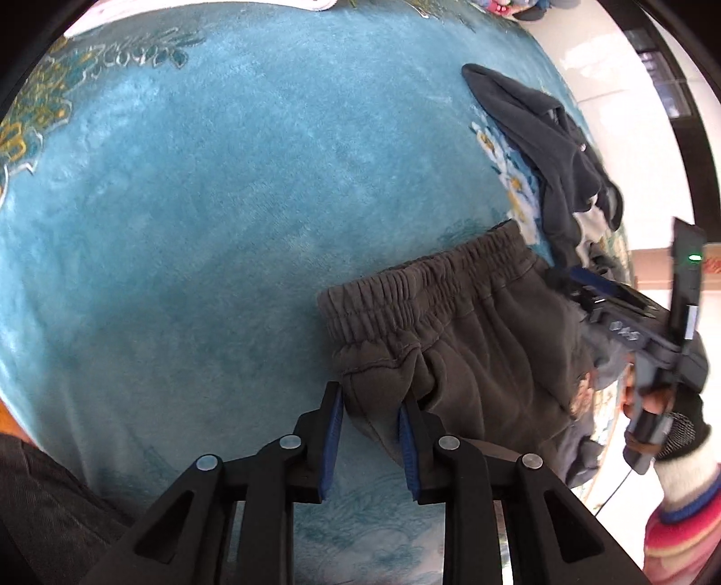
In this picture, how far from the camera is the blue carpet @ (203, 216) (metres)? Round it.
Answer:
approx. 0.12 metres
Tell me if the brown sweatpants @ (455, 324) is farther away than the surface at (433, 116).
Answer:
nope
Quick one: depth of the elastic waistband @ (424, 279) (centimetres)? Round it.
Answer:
approx. 16 centimetres
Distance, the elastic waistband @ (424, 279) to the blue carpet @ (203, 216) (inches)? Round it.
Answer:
approx. 5 inches
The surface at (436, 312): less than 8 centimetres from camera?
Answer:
nope
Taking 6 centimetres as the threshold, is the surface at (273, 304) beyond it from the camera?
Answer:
yep
